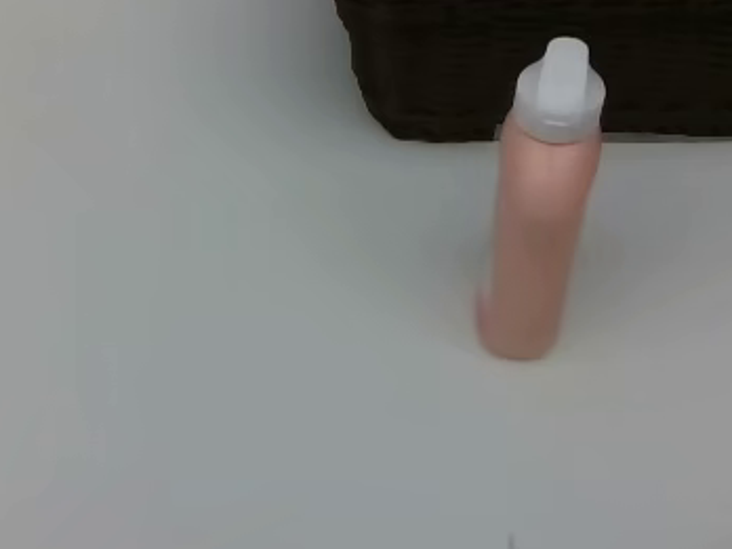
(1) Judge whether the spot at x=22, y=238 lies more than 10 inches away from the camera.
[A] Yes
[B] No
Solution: A
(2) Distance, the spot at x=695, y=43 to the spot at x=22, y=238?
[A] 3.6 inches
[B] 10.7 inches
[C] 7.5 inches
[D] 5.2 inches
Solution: B
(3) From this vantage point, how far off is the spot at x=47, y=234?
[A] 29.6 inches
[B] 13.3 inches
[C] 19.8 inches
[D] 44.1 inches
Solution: C
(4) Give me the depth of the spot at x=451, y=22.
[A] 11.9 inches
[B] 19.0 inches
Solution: B
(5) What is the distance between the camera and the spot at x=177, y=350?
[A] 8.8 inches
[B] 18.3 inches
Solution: B
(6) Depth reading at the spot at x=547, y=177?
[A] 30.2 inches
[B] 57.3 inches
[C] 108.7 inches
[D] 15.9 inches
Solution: D
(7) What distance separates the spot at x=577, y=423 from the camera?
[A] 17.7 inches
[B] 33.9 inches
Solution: A
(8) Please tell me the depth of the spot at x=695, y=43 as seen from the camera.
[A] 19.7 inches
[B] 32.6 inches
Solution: A
